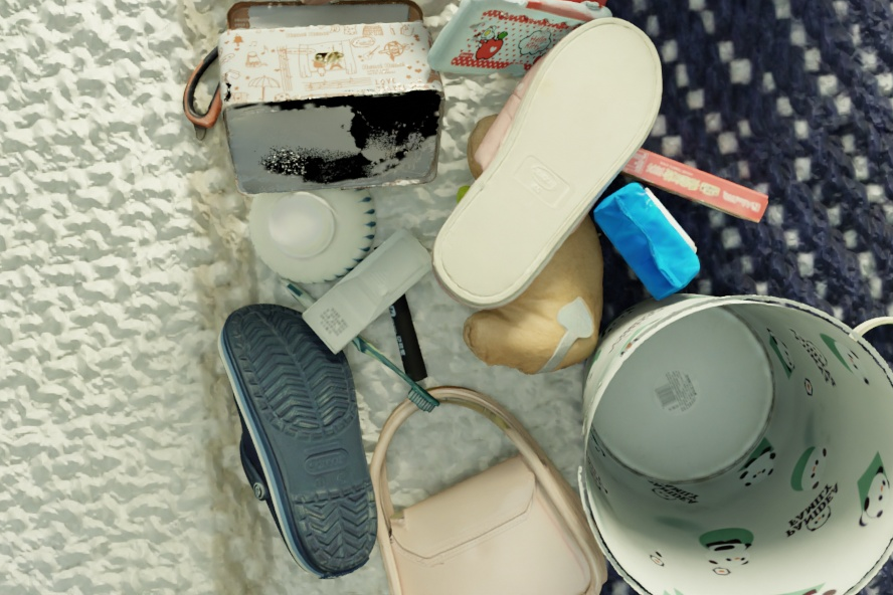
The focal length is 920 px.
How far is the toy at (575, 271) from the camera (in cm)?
80.5
